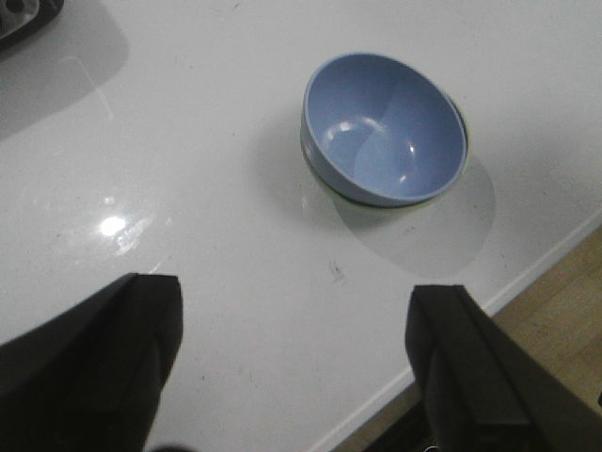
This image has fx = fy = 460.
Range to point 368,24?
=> Roughly 19.0 inches.
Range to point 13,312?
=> Roughly 14.6 inches.
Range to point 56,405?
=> Roughly 2.9 inches.
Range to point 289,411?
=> Roughly 13.3 inches.
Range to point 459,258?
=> Roughly 15.1 inches.
